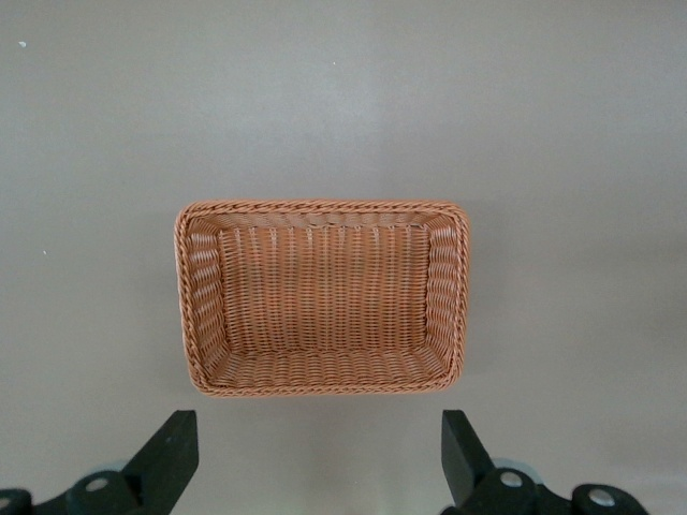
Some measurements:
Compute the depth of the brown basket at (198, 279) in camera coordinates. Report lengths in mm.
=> 501mm
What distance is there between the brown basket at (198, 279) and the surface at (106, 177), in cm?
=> 17cm
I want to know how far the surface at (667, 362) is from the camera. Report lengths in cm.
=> 61cm
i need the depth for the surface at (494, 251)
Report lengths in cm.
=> 56cm
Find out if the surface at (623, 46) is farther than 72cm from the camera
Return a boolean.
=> false
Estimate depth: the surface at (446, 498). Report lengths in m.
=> 0.63m
